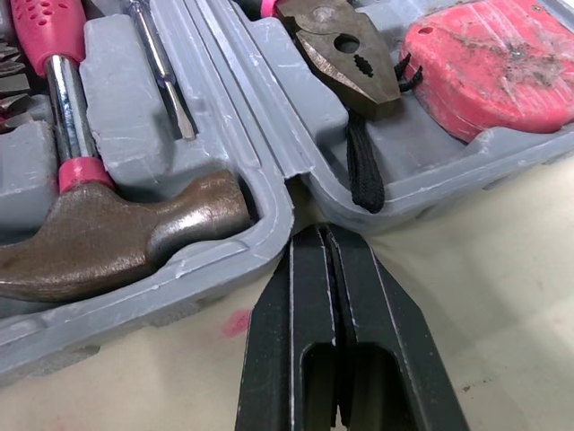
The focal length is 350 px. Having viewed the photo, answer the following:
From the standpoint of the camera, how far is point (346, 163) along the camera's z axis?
0.10 metres

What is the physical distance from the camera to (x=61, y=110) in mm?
99

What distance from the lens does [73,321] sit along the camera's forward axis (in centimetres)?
7.0

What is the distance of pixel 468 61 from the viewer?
0.356ft

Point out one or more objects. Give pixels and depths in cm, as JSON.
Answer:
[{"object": "hammer", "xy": [116, 237], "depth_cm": 8.0}, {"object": "tape measure", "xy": [488, 63], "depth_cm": 10.8}]

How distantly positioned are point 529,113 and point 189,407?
11.9 centimetres

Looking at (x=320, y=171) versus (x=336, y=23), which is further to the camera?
(x=336, y=23)

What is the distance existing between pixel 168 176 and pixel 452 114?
0.284ft

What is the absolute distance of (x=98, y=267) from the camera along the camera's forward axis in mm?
77

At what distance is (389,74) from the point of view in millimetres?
107

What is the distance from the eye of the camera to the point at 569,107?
10.1cm

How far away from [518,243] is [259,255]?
77 millimetres

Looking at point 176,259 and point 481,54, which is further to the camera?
point 481,54

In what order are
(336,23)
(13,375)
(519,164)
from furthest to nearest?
1. (336,23)
2. (519,164)
3. (13,375)

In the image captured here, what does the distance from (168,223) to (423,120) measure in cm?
8.6

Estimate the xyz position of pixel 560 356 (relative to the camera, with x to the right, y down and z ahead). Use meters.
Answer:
(0.071, 0.036, 0.088)

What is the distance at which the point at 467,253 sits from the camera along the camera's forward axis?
9.8 centimetres

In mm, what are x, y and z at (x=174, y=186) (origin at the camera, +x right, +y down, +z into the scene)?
(-30, -8, 96)
